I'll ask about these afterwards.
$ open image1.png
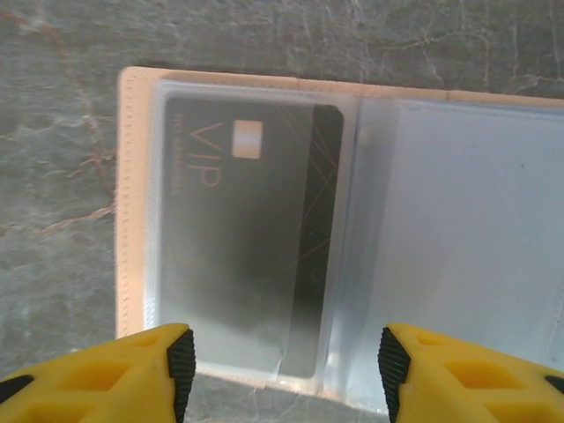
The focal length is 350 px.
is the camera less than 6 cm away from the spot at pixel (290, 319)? no
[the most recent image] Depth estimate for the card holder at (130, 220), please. 12.3 cm
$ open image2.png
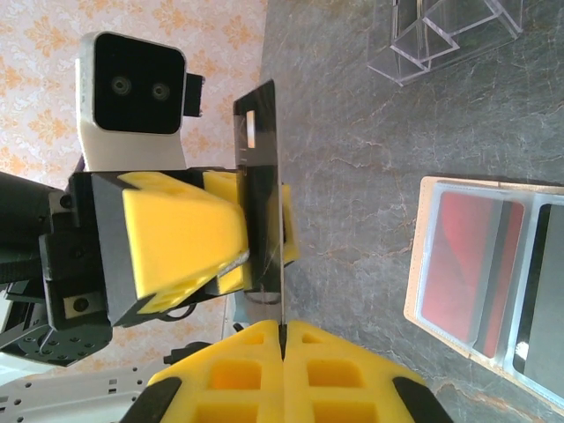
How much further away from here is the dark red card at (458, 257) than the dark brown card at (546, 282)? 4.7 cm
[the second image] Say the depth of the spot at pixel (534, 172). 17.6 cm
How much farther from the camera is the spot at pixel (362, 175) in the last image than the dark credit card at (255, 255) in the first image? 20.6 cm
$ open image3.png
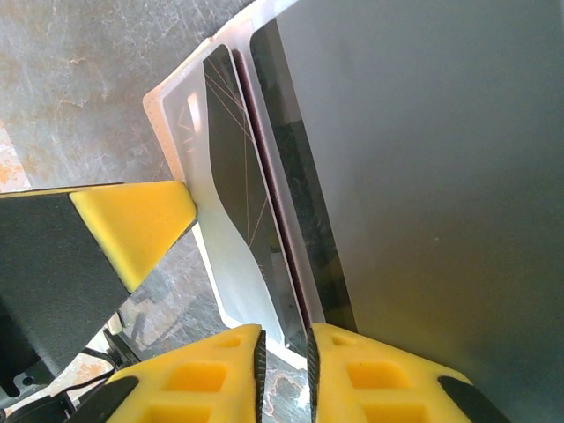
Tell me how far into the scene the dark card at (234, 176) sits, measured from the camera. 10.6 cm
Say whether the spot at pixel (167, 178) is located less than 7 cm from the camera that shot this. no
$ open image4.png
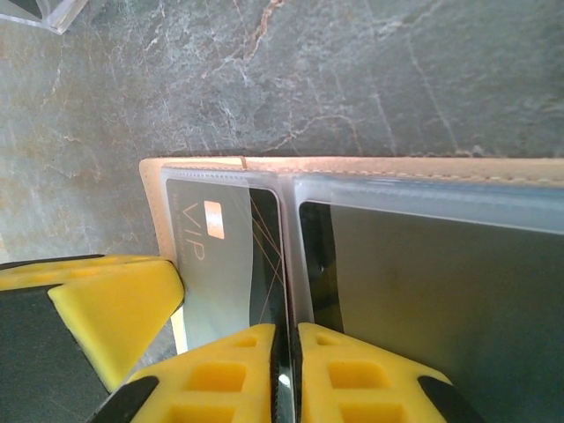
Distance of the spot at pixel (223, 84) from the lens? 9.3 cm
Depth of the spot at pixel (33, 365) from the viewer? 9.3 cm
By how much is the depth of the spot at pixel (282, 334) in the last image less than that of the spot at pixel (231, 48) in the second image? 53.4 cm
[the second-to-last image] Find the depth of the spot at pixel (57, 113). 24.8 cm
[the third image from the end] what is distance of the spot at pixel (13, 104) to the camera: 54.3 cm
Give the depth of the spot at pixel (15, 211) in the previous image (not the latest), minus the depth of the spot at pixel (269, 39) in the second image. -47.9 cm
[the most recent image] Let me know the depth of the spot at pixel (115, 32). 12.2 cm
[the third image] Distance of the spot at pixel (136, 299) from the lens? 29.4 cm
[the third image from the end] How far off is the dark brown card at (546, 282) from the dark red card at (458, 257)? 5.1 cm
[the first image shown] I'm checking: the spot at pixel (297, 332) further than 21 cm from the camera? no
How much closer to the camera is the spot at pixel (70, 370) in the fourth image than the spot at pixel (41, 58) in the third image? 12.8 cm
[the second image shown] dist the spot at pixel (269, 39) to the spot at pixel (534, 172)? 50.1 cm
